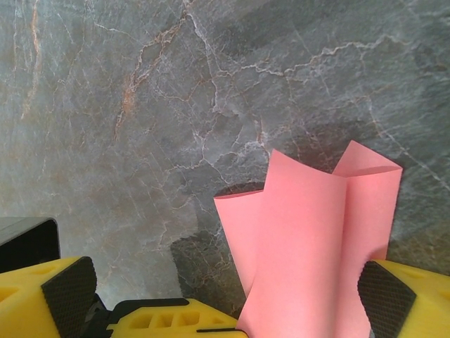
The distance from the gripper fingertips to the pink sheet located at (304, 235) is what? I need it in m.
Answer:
0.028 m.
